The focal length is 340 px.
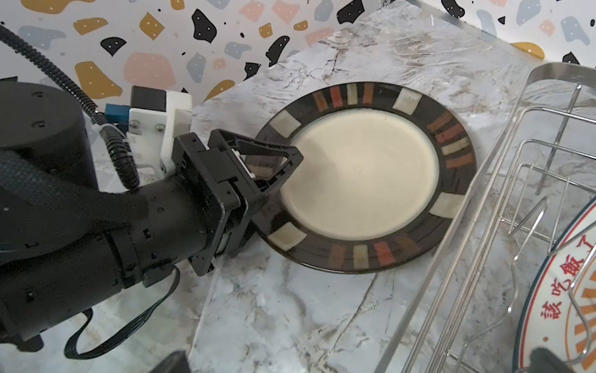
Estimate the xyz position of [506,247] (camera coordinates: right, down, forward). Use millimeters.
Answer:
(175, 49, 263)

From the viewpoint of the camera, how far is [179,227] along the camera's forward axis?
0.813 feet

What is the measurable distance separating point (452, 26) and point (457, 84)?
0.13 meters

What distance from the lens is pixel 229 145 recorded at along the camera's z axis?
0.888 feet

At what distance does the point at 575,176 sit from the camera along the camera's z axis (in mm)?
279

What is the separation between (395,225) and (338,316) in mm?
83

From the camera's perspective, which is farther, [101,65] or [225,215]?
[101,65]

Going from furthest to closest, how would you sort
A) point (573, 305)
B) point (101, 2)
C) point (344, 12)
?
point (344, 12) > point (101, 2) > point (573, 305)

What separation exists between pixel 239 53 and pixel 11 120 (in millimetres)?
420

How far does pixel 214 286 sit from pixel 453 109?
30.0cm

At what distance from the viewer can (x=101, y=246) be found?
0.733 feet

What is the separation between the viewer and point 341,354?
9.99 inches

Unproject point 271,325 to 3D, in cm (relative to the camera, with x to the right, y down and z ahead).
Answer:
(-1.8, 10.2, 28.1)

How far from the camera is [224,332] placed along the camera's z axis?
290 millimetres

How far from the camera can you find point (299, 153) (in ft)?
1.03

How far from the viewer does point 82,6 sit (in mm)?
443

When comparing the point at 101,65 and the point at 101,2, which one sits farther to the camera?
the point at 101,65

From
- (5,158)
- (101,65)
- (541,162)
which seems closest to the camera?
(5,158)

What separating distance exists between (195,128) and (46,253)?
0.27m

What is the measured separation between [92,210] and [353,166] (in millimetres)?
218

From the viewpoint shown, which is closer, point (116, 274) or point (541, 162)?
point (116, 274)

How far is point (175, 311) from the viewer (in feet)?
1.03

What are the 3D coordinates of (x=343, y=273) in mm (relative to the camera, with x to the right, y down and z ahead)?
(40, 68, 289)
